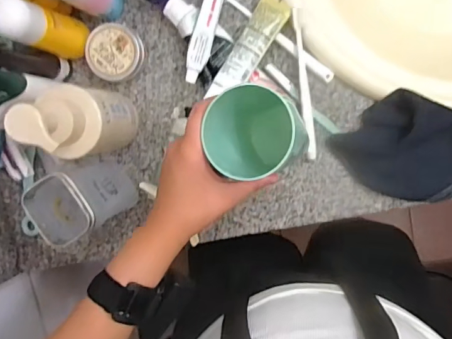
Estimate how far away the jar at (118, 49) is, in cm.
55.9
